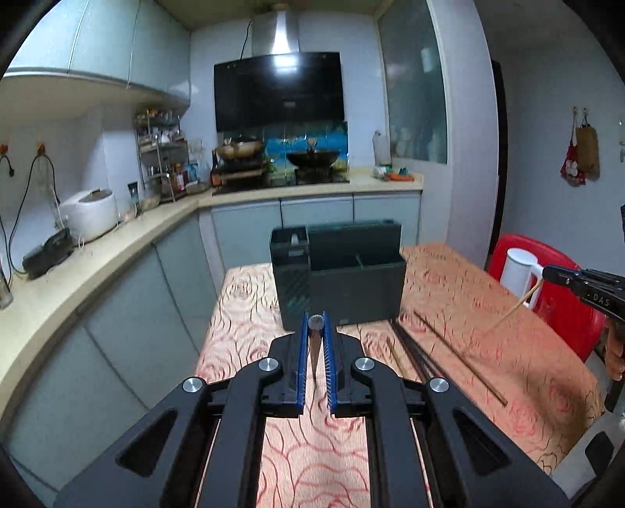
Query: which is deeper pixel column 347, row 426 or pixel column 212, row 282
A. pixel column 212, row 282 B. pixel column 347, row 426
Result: A.
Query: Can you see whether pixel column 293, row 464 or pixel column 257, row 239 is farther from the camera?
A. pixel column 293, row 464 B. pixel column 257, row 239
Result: B.
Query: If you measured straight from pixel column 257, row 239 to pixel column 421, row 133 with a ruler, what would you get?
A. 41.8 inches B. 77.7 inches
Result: A.
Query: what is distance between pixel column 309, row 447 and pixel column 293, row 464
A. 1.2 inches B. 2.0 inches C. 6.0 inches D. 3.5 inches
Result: A.
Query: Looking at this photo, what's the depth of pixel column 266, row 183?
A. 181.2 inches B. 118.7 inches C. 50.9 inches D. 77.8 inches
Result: C.
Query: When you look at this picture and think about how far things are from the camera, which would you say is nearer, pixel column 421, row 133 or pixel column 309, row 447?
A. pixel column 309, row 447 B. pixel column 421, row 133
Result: A.
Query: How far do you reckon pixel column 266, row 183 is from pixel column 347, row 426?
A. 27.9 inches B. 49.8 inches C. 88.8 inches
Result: B.
